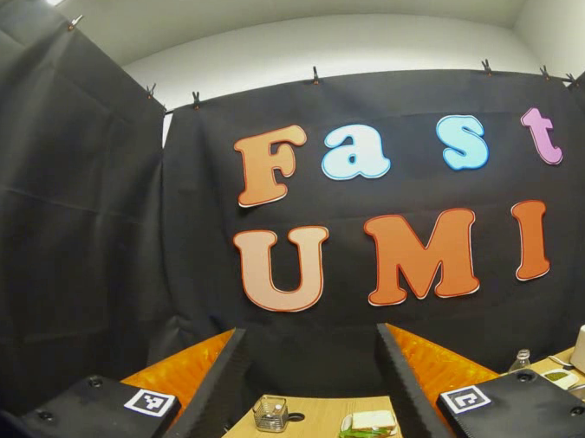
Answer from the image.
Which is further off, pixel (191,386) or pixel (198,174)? pixel (198,174)
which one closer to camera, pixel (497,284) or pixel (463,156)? pixel (497,284)
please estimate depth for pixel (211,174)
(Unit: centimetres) 102.6
